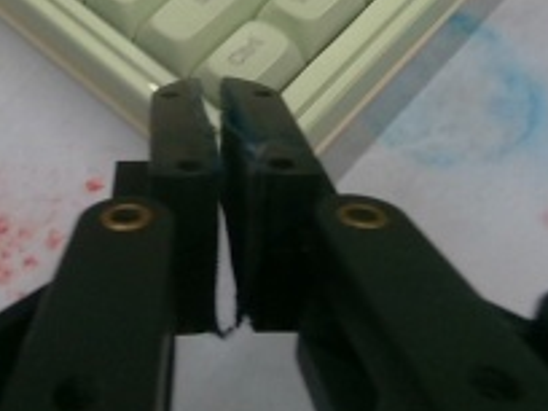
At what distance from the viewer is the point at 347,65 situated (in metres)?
0.141

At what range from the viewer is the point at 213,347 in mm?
136

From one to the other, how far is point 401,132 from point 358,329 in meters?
0.097

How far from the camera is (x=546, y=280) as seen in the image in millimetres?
143

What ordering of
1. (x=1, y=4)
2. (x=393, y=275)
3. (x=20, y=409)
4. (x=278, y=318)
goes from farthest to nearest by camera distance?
(x=1, y=4) > (x=278, y=318) > (x=393, y=275) > (x=20, y=409)

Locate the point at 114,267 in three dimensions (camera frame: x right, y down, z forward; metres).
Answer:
(-0.019, 0.007, 0.068)

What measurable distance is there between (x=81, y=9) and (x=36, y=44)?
0.109 feet

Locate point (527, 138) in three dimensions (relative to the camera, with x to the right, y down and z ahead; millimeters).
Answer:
(63, -17, 157)

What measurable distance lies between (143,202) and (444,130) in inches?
3.96

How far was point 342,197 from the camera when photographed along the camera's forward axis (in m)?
0.086

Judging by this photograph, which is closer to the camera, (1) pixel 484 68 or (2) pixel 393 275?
(2) pixel 393 275

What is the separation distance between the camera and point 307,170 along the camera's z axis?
8.6 cm

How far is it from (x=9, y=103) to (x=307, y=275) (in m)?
0.117

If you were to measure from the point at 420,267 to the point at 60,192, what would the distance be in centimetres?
10.8

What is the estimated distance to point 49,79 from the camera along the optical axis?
0.540ft

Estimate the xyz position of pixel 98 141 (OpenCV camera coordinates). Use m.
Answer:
(-0.049, -0.018, 0.156)

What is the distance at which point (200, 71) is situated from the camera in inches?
5.26

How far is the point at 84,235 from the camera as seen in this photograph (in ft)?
0.237

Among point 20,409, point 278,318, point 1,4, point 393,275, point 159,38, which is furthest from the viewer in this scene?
point 1,4

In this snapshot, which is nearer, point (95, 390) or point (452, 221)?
point (95, 390)

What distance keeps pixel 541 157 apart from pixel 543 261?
0.027 m

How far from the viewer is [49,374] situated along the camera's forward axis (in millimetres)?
53

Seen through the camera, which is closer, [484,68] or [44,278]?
[44,278]
